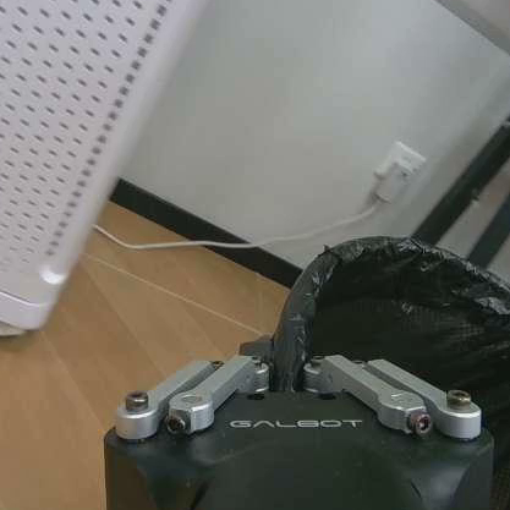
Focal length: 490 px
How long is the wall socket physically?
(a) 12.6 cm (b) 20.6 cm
a
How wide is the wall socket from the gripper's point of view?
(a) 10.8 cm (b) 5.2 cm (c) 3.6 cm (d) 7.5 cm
d
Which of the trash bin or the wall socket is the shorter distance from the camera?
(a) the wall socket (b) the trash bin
b
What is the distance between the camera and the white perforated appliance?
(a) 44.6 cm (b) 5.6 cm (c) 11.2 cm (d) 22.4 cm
a
